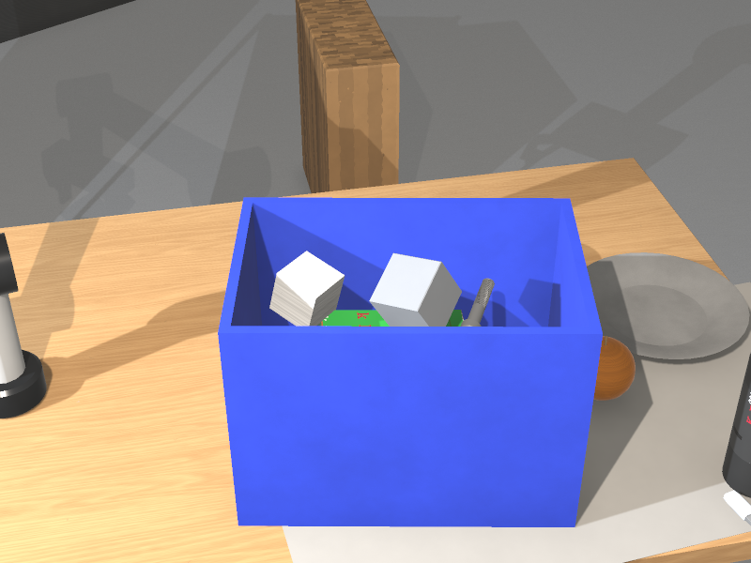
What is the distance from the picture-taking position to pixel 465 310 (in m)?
1.126

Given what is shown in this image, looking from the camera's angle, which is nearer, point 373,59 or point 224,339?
point 224,339

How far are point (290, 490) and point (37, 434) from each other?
0.939 feet

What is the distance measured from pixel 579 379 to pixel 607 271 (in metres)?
0.417

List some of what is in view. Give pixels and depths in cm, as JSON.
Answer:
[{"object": "plate", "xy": [666, 305], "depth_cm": 128.5}, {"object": "bolt", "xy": [480, 304], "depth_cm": 103.7}]

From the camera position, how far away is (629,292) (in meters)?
1.305

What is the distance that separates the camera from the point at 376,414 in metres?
0.950

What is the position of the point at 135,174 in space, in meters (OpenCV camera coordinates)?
(-0.641, -0.285, 3.089)

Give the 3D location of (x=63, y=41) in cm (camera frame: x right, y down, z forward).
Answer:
(-102.1, -78.5, 377.9)

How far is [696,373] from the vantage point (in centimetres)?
119.7

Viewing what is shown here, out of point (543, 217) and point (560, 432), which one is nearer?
point (560, 432)

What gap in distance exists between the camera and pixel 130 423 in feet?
3.737

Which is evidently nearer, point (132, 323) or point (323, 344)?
point (323, 344)

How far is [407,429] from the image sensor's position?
960mm

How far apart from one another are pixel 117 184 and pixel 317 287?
7.119 feet

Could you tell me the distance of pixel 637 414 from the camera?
3.765ft

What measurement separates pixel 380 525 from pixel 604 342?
0.295m

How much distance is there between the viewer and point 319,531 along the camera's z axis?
102.5cm
